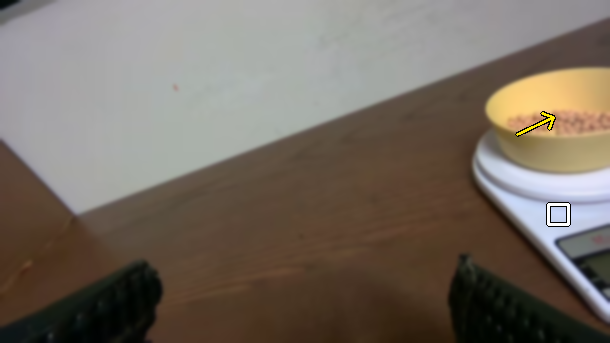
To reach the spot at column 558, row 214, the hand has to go right.
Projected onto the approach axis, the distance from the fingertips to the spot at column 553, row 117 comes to 22 centimetres.
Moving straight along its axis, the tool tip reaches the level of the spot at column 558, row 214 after 13 centimetres.
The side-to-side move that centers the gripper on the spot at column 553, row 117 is 24 centimetres right.
